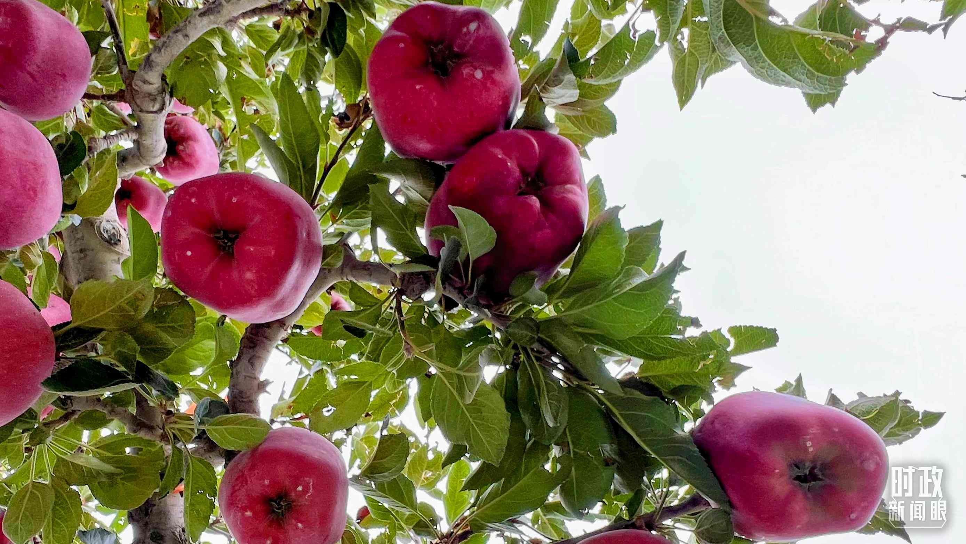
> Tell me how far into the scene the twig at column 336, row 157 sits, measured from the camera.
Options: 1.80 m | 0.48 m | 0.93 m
0.48 m
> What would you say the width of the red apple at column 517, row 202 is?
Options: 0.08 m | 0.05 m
0.08 m
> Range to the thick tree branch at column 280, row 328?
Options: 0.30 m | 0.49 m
0.49 m
